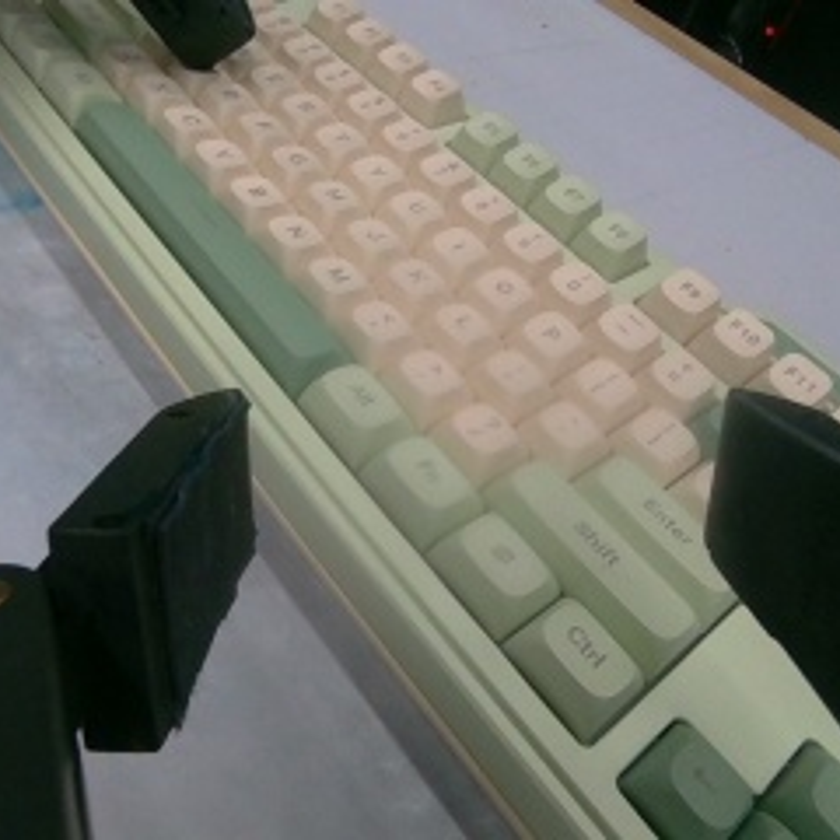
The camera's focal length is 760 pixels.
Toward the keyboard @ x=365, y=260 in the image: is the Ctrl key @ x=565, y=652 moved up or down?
up
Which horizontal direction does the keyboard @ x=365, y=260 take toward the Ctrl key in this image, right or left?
right
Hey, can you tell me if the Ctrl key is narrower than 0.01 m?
no
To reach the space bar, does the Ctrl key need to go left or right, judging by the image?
left
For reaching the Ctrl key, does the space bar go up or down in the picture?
down
